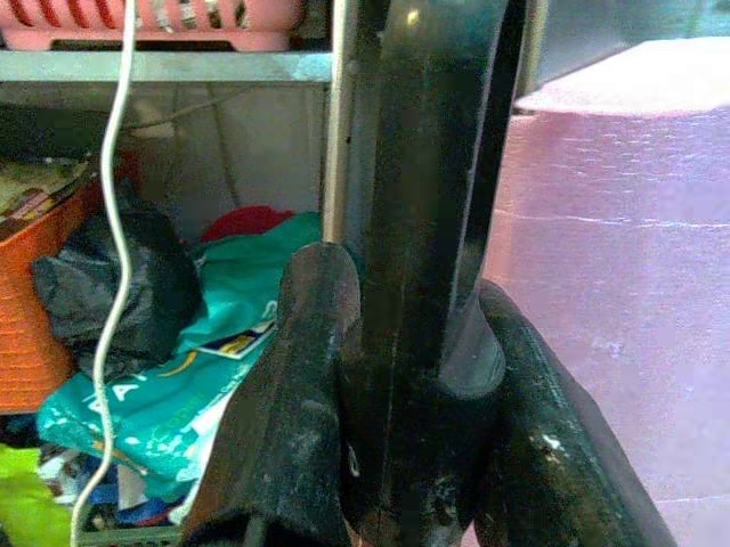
Point (635, 131) lies at roughly 174mm from the camera.
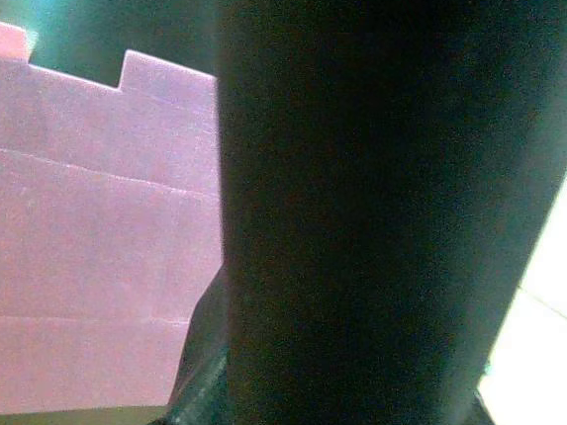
Point (25, 381) lies at roughly 410mm from the camera.
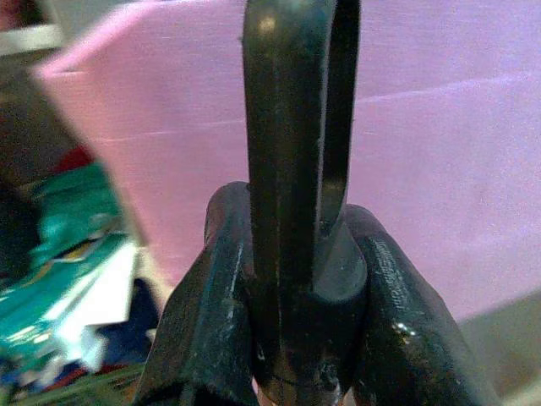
Point (214, 79) lies at roughly 185mm from the camera.
